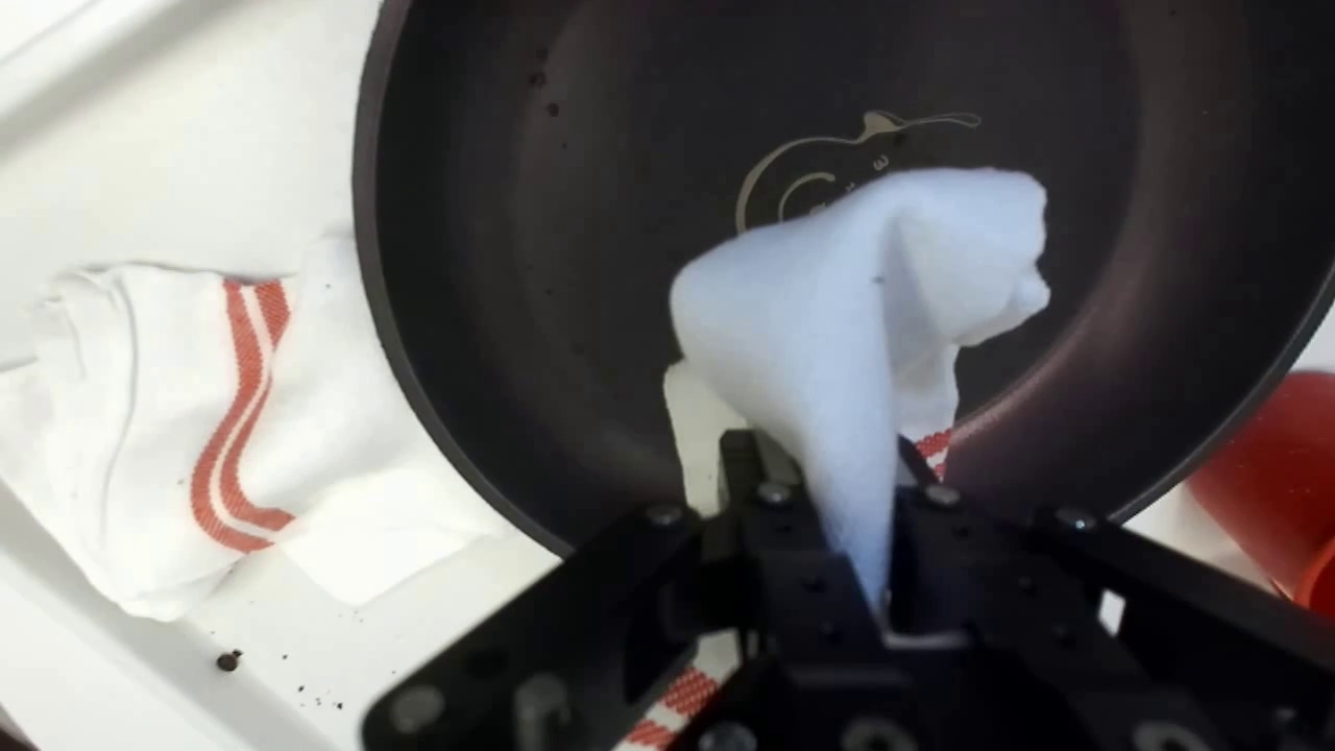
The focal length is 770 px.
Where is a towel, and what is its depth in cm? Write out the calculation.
Location: (802, 304)
Edge pixels: (777, 440), (1045, 233)
Size in the image = √((1045 - 777)² + (440 - 233)²) = 339 px
Actual size ≈ 6.0 cm
Distance from the camera = focal length × actual size / size in the image = 770 × 6.0 / 339 = 13.6 cm
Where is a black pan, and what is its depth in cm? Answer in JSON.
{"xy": [563, 272], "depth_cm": 29.8}
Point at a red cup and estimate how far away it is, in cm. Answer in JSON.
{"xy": [1266, 481], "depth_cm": 29.8}
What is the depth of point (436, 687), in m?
0.084
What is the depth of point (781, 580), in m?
0.099
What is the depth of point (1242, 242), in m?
0.281
